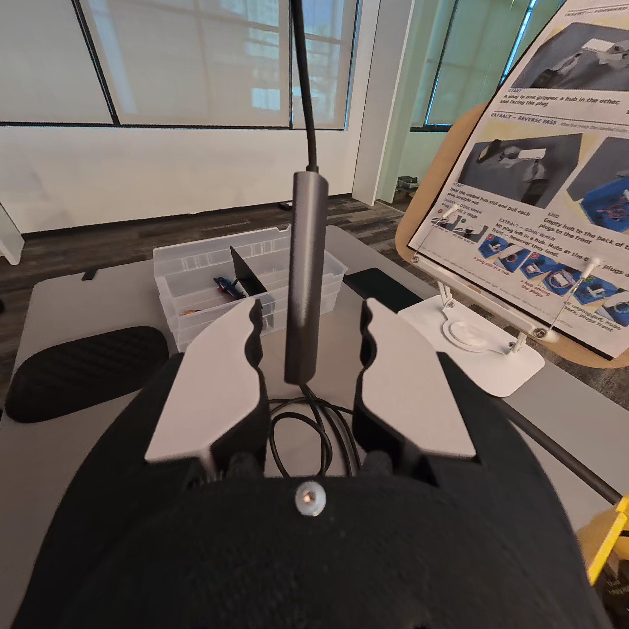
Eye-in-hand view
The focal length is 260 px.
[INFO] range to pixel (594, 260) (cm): 28
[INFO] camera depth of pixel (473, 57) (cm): 352
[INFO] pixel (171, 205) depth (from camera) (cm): 251
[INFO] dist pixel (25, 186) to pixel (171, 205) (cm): 96
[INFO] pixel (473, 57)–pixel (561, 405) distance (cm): 505
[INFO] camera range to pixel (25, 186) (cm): 194
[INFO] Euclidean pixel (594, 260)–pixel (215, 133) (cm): 289
